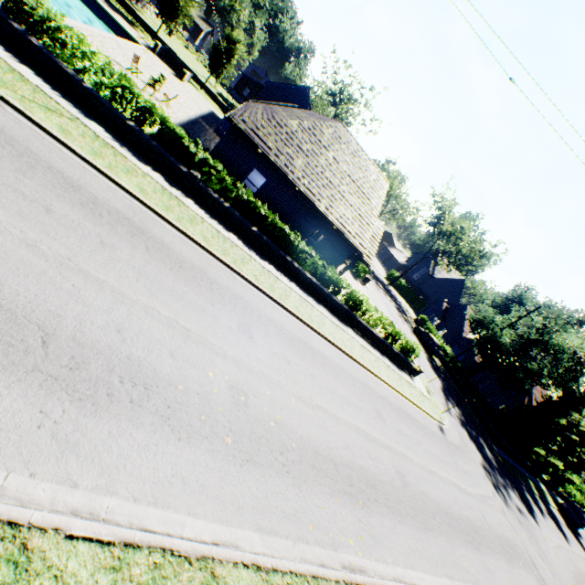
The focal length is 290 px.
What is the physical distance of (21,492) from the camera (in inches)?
147

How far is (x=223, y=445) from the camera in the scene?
20.8 feet

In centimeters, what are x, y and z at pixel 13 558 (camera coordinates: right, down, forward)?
(-314, 299, 329)

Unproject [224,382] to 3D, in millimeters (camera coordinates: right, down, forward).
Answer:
(-1761, 2328, 7562)

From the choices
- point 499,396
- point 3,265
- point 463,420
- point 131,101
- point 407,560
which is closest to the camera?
point 3,265

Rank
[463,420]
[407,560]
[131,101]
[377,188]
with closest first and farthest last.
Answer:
1. [407,560]
2. [131,101]
3. [377,188]
4. [463,420]

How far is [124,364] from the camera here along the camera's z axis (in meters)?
5.87

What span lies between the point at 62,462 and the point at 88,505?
2.32 ft

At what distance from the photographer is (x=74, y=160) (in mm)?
8914

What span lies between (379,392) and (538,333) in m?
31.1

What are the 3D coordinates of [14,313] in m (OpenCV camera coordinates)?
(-4.74, 0.37, 4.98)

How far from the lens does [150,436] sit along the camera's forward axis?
535cm

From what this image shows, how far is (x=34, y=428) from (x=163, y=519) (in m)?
2.40

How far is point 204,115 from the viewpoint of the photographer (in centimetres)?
2803

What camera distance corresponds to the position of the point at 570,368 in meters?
31.5

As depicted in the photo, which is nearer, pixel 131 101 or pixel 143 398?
pixel 143 398

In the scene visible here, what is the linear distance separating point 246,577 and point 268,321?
24.4 feet

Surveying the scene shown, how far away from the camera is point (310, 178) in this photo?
17.0 meters

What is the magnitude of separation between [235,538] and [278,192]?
15302mm

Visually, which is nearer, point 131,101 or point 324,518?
point 324,518

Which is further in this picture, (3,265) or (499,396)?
(499,396)

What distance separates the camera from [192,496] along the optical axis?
522 centimetres

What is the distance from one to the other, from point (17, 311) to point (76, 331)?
3.00 feet
